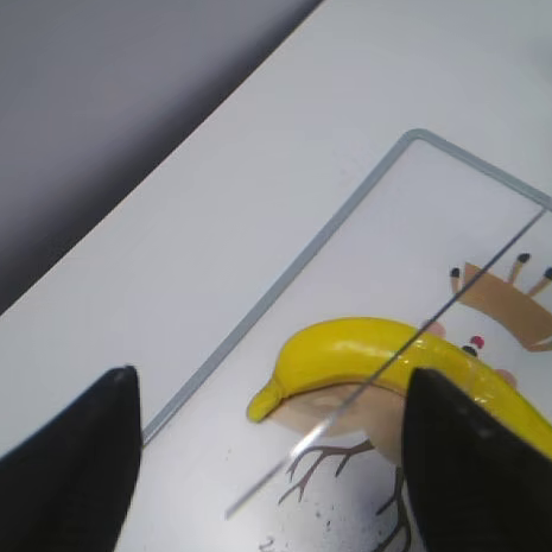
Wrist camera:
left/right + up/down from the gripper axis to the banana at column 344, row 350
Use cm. right: 4.2 centimetres, then down: 8.2 centimetres
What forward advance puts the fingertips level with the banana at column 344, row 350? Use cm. 17.2 centimetres
